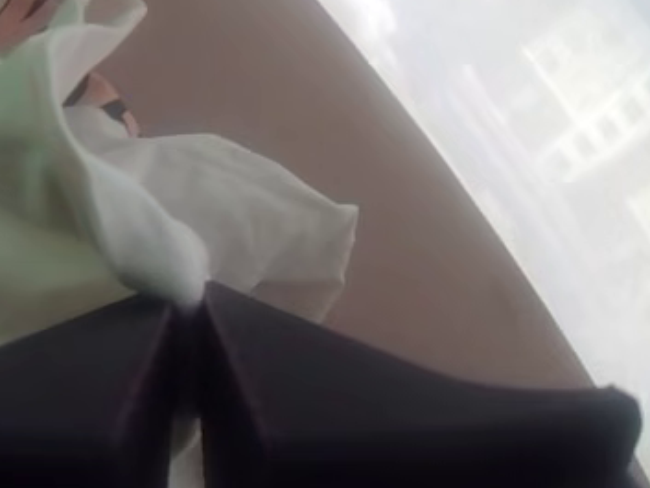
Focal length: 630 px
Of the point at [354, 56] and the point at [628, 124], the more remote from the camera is the point at [628, 124].
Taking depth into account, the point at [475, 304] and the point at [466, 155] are 12.8 in apart.
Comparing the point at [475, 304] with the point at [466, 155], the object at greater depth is the point at [466, 155].
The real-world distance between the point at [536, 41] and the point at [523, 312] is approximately 11.9 in.
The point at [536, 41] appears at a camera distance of 24.8 in.
